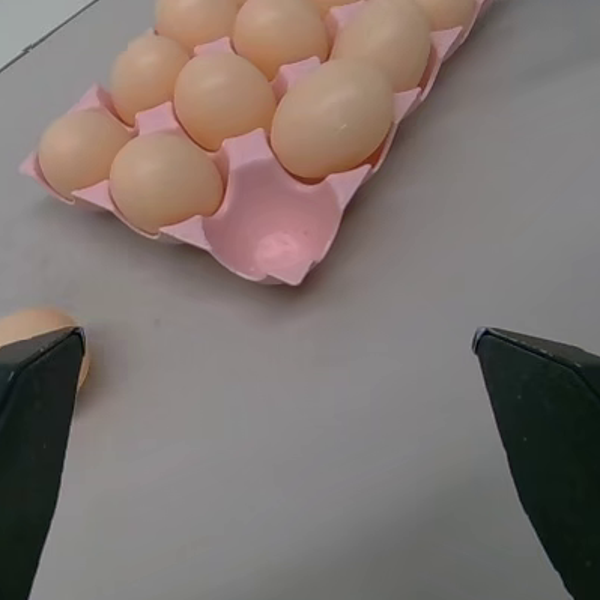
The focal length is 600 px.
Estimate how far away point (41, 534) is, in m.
0.080
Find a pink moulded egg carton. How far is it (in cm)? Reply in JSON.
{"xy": [272, 229], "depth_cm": 23.3}
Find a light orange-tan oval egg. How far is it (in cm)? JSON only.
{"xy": [226, 98], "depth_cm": 22.9}
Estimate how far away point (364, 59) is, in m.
0.230
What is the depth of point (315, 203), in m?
0.222
